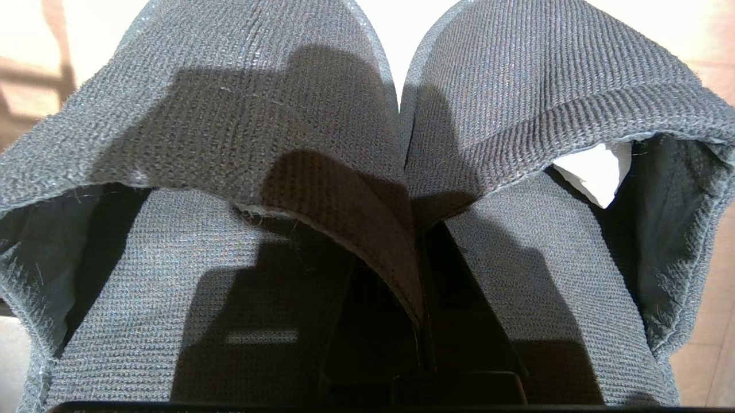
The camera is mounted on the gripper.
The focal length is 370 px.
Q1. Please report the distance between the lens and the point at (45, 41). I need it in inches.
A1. 17.8

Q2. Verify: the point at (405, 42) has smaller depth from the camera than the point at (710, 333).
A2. yes

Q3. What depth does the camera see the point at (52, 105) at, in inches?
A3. 18.5

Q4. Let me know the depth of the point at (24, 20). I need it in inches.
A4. 17.6

